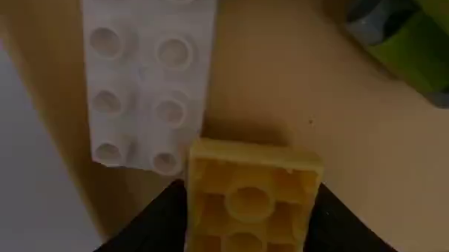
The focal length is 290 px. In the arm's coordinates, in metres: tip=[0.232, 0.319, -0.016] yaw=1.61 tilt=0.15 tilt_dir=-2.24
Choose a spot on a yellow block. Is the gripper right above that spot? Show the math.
Yellow block: at (251, 202)
Going straight down, the gripper lands at: (245, 193)
Gap right in the picture ≈ 0.005 m
Gap up in the picture ≈ 0.015 m (measured parallel to the ground, though from here the point appears below the landing spot)
Picture right, in the arm's axes = (cos(yaw), sin(yaw)) = (cos(1.61), sin(1.61)) = (-0.039, 0.999)
Picture up, in the arm's axes = (-sin(yaw), cos(yaw)) = (-0.999, -0.039)
Move = gap right · picture right + gap up · picture up = 0.005 · (-0.039, 0.999) + 0.015 · (-0.999, -0.039) = (-0.015, 0.004) m
Target = tip + move = (0.232, 0.319) + (-0.015, 0.004) = (0.217, 0.323) m
Length of the move = √((-0.015)² + 0.004²) = 0.016 m
Lined up (within 0.02 m)? 0.016 < 0.02, so yes
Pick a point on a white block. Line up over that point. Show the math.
White block: at (145, 52)
Going straight down, the gripper lands at: (245, 193)
Gap right in the picture ≈ -0.025 m
Gap up in the picture ≈ 0.048 m
Picture right, in the arm's axes = (cos(yaw), sin(yaw)) = (cos(1.61), sin(1.61)) = (-0.039, 0.999)
Picture up, in the arm's axes = (-sin(yaw), cos(yaw)) = (-0.999, -0.039)
Move = gap right · picture right + gap up · picture up = -0.025 · (-0.039, 0.999) + 0.048 · (-0.999, -0.039) = (-0.047, -0.027) m
Target = tip + move = (0.232, 0.319) + (-0.047, -0.027) = (0.185, 0.292) m
Length of the move = √((-0.047)² + (-0.027)²) = 0.054 m
Lined up before moving (within 0.02 m)? 0.054 ≥ 0.02, so no
